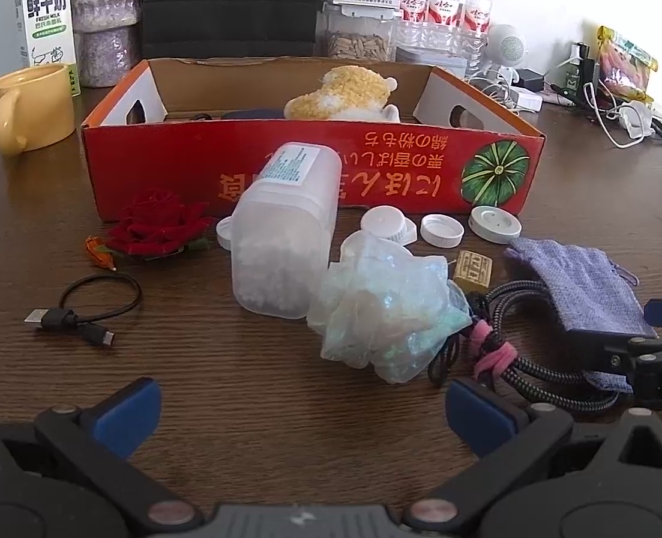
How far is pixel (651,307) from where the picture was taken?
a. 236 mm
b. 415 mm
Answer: a.
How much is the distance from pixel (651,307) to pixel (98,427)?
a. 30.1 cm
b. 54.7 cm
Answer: a.
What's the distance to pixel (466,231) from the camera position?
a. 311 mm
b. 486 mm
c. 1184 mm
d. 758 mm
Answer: a.
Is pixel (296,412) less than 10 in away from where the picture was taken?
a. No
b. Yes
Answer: b.
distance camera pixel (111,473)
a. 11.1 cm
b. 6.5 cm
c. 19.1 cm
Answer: b.
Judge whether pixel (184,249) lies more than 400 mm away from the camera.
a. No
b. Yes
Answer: a.
